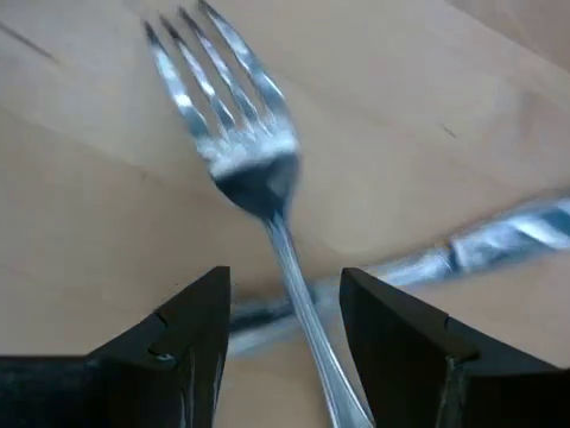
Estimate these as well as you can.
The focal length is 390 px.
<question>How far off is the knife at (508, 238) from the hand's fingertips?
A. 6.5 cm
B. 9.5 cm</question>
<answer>B</answer>
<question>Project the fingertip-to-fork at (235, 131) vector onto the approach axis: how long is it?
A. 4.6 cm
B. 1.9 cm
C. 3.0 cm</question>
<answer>C</answer>
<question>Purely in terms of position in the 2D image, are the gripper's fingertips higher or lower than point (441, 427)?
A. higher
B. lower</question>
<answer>A</answer>
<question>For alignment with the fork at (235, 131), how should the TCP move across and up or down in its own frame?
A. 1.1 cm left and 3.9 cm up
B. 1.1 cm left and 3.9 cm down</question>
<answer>A</answer>
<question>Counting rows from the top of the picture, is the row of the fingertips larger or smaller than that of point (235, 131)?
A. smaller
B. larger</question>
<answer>B</answer>
